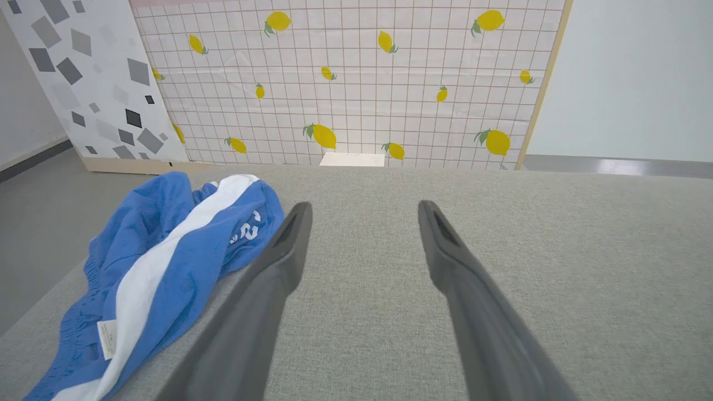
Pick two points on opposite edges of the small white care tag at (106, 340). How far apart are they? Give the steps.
Real size ~ 2.7 cm
Opposite edges: (106, 321), (106, 360)
Size in pixels = 360 - 321 = 39 px
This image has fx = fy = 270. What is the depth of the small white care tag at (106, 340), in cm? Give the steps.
Depth = focal length * real size / size in pixels = 270 * 2.7 / 39 = 18.7 cm
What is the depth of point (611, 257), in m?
0.27
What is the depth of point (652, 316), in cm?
21.6
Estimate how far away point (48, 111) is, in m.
1.33
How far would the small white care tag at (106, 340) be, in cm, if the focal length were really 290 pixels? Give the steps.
Depth = focal length * real size / size in pixels = 290 * 2.7 / 39 = 20.1 cm
